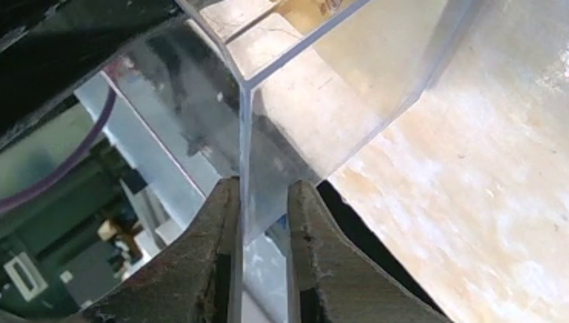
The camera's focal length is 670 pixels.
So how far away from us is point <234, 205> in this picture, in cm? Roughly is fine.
12 cm.
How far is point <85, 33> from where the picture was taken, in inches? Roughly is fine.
6 in.
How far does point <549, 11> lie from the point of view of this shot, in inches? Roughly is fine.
5 in.
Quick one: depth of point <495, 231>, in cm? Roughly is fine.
20 cm.
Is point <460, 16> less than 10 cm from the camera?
Nope.
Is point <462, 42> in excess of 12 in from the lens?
Nope.
